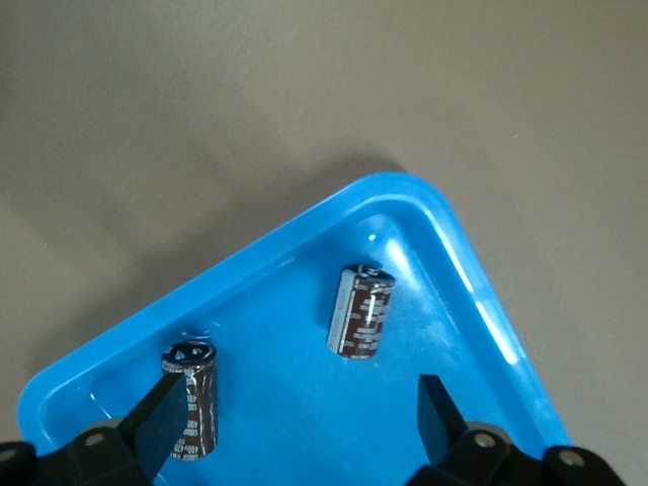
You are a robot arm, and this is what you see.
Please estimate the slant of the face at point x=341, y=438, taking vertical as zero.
around 89°

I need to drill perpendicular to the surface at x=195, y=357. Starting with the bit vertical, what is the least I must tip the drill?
around 87°

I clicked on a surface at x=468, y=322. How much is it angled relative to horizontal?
around 70°

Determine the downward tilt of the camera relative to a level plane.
around 77°

